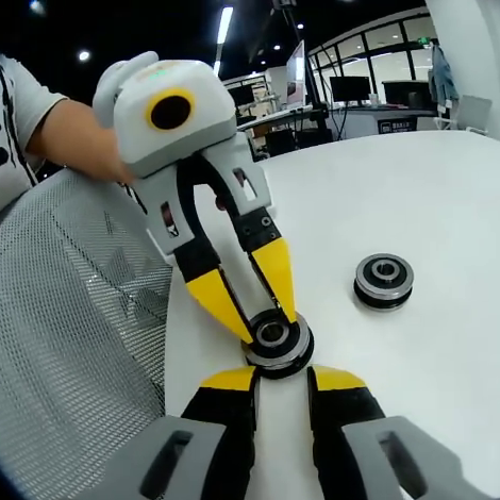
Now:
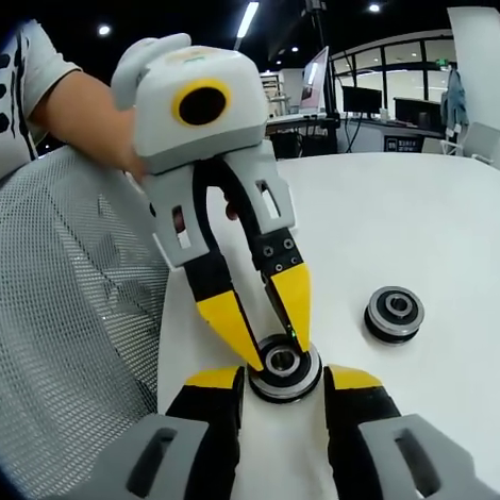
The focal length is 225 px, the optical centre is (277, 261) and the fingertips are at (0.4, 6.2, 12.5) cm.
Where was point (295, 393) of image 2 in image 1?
[286, 363]
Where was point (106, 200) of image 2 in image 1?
[112, 218]
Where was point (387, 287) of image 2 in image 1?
[375, 255]
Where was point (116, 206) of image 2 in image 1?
[118, 218]
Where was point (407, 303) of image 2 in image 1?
[395, 268]
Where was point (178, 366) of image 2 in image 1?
[185, 358]
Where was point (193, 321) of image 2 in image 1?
[194, 314]
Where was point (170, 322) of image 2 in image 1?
[175, 318]
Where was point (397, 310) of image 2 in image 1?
[384, 274]
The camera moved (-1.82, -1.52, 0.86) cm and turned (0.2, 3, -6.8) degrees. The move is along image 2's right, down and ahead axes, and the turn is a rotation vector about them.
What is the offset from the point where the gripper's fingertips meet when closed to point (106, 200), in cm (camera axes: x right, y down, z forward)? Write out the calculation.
Same point in image 1: (112, 218)
Lens distortion: too large to triangulate
Estimated depth ≈ 18.8 cm
Right of the camera ≈ -18.7 cm
Down from the camera ≈ -6.6 cm
Offset = (right, down, depth) - fingertips = (-18.7, -6.6, 18.8) - (0.4, 6.2, 12.5) = (-19.1, -12.8, 6.3) cm
Would the fingertips close on that exact spot? no
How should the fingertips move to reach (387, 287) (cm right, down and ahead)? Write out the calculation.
Same point in image 1: (375, 255)
Lens distortion: too large to triangulate
Estimated depth ≈ 15.1 cm
Right of the camera ≈ 8.1 cm
Down from the camera ≈ 2.0 cm
Offset = (right, down, depth) - fingertips = (8.1, 2.0, 15.1) - (0.4, 6.2, 12.5) = (7.7, -4.2, 2.6) cm
Would the fingertips close on that exact spot? no
